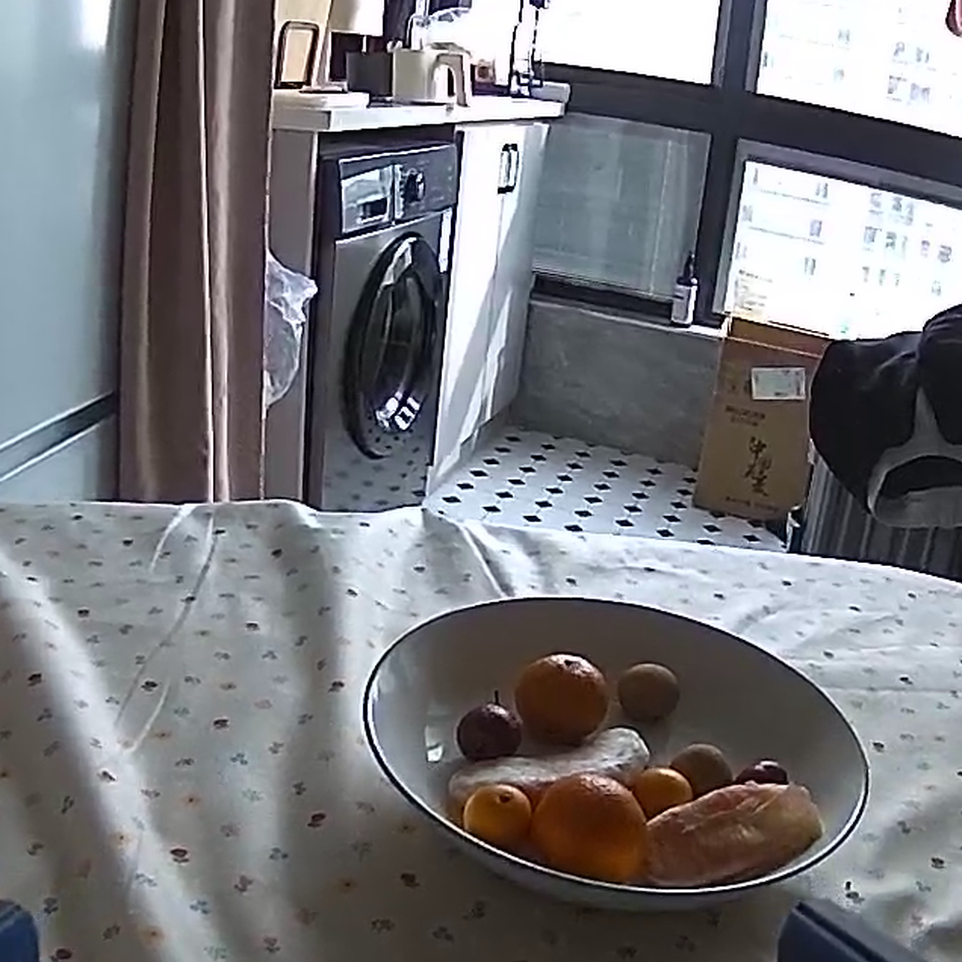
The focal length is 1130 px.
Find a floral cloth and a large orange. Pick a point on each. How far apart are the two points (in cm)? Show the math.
Floral cloth: pixel (123, 781), depth ≈ 42.9 cm
Large orange: pixel (561, 695), depth ≈ 47.0 cm
Offset in the image plane ≈ 17.9 cm
Depth offset = 47.0 − 42.9 = 4.1 cm
Total distance = √(offset in the image plane² + depth offset²) = √(17.9² + 4.1²) = 18.4 cm
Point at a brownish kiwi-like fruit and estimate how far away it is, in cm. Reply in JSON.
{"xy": [648, 682], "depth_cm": 49.8}
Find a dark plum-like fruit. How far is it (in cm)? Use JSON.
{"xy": [492, 728], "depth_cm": 45.5}
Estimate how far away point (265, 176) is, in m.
1.346
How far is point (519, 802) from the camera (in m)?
0.399
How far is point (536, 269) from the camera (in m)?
2.923
